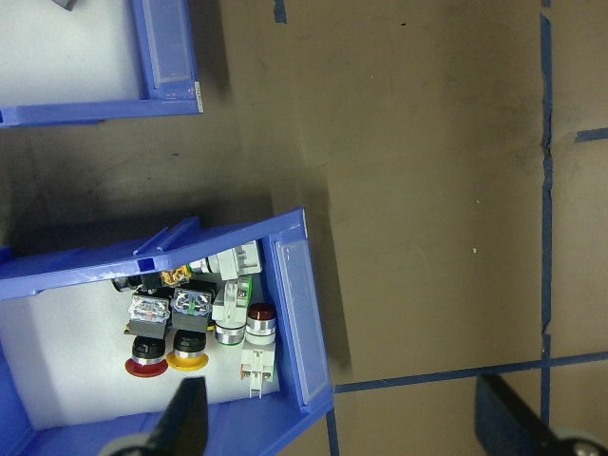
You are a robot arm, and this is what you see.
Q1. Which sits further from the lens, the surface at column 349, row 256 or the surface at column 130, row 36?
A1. the surface at column 349, row 256

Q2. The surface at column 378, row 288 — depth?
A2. ~0.450 m

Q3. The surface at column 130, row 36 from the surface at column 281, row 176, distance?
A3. ~0.176 m

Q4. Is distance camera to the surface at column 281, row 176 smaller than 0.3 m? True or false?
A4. false

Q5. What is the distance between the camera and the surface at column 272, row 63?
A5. ~0.398 m

